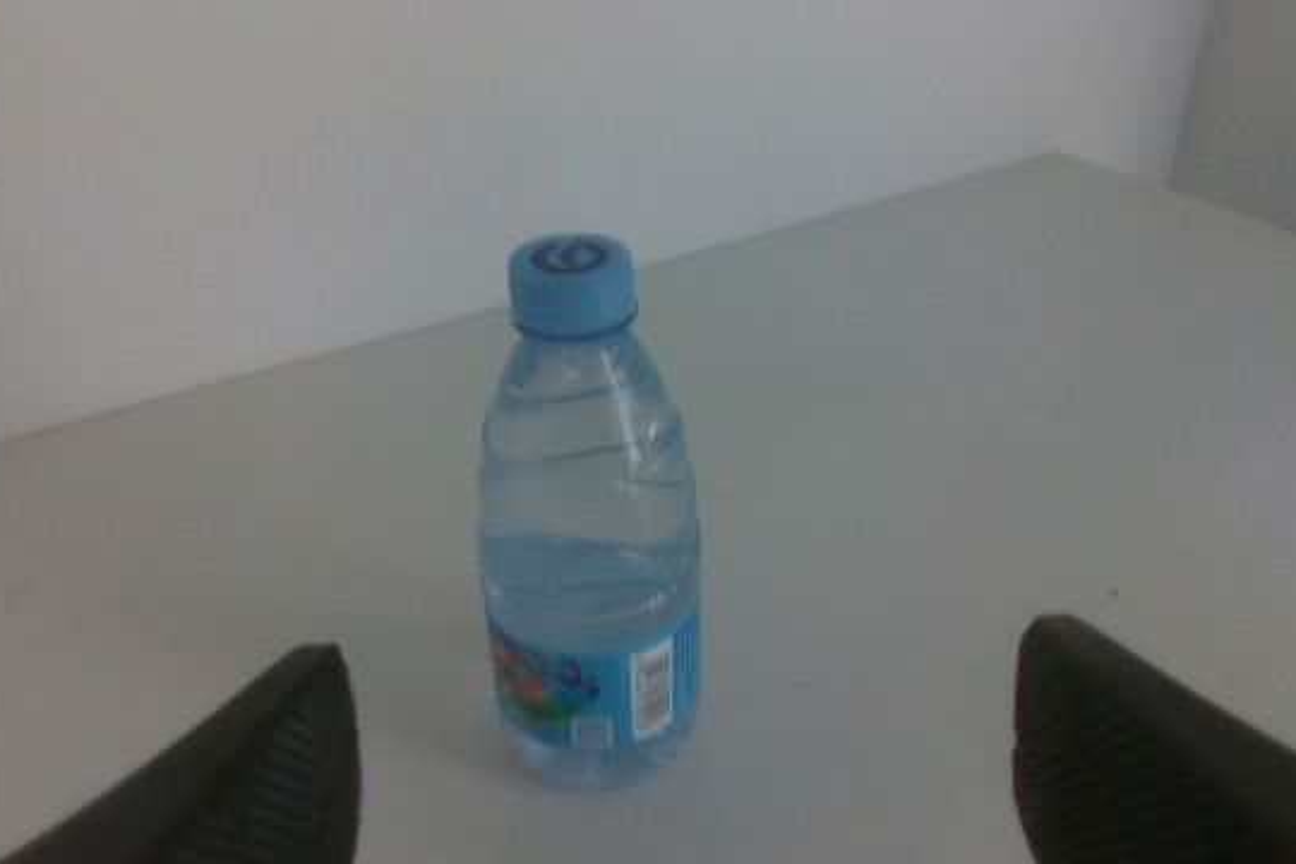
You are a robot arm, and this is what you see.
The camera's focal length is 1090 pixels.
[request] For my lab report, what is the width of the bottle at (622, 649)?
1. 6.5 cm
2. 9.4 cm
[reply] 1.
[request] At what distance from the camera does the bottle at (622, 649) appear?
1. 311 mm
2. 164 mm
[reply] 1.
